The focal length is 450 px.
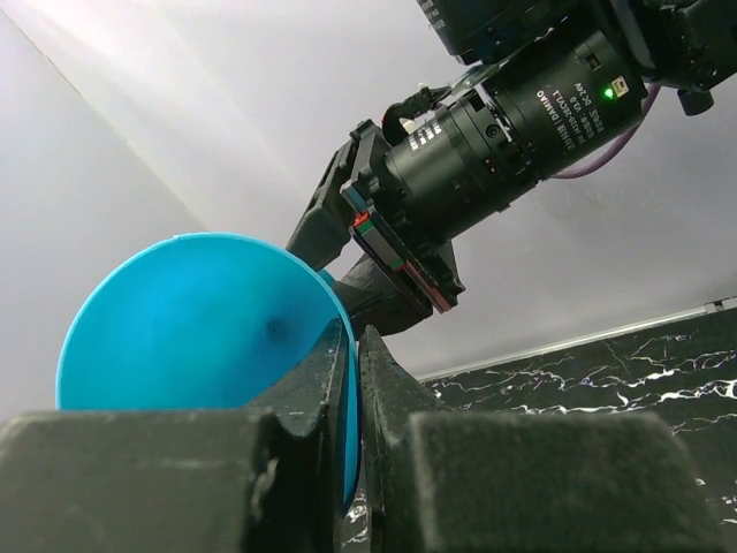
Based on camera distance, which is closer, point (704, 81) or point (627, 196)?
point (704, 81)

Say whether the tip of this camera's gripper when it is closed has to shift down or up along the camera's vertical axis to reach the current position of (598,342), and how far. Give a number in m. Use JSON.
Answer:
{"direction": "down", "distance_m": 0.071}

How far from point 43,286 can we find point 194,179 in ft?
0.889

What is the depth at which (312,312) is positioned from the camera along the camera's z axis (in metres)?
0.153

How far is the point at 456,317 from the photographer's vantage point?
767 mm

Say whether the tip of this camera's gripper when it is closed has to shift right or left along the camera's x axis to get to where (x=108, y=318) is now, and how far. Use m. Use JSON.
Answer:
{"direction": "left", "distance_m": 0.066}

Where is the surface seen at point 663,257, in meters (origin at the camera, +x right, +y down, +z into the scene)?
(0.397, -0.029, 0.583)

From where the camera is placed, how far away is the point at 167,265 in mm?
123

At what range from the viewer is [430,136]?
0.686 ft

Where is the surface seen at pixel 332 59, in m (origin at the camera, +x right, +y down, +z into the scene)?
(-0.033, -0.260, 0.531)

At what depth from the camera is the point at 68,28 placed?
62.7 centimetres

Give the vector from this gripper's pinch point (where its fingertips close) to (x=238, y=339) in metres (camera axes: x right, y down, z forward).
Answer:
(-0.041, 0.002, 0.009)

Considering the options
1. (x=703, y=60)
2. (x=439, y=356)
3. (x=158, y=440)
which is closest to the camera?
(x=158, y=440)

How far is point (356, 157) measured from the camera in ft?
0.730

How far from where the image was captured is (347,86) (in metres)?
0.549

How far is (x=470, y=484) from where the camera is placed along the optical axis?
0.030 metres

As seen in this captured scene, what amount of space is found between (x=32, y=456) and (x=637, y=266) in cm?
69.5

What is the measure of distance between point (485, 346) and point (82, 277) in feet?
2.114

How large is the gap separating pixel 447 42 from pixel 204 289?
0.469ft

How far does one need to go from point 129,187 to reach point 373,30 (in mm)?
472

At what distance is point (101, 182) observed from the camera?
2.289ft

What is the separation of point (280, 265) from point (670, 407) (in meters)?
0.553

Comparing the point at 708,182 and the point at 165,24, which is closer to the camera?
the point at 708,182

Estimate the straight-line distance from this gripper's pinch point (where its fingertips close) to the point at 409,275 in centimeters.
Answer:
6.9

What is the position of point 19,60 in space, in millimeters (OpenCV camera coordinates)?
(-499, -320, 652)

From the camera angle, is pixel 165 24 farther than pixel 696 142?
Yes

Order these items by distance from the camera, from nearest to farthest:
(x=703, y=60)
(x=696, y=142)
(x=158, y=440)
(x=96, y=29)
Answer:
1. (x=158, y=440)
2. (x=703, y=60)
3. (x=696, y=142)
4. (x=96, y=29)
